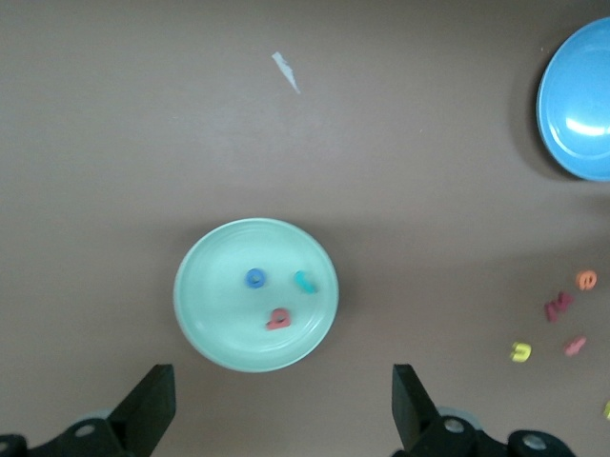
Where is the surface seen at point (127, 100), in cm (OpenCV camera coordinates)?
(-21.0, -15.4, 42.7)

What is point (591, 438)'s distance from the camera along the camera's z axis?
1.874 feet

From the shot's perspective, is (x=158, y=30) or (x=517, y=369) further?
(x=517, y=369)

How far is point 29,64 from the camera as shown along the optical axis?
410 millimetres

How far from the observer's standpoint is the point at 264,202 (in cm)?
46.2

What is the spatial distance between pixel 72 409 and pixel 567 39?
0.775 metres

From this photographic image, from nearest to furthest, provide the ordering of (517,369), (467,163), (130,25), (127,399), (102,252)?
1. (127,399)
2. (130,25)
3. (102,252)
4. (467,163)
5. (517,369)

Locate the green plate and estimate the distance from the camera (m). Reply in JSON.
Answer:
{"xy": [220, 313], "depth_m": 0.470}

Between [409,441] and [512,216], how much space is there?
18.12 inches

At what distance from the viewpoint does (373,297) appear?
497 millimetres

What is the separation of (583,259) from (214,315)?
518mm

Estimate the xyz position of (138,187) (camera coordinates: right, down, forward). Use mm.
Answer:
(-204, -55, 443)

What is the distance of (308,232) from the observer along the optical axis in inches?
18.66

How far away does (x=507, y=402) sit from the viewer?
54.5 cm

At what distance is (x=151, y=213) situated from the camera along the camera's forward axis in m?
0.450

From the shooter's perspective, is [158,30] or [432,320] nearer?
[158,30]

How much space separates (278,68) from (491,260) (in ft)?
1.238

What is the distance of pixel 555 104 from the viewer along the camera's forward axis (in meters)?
0.468
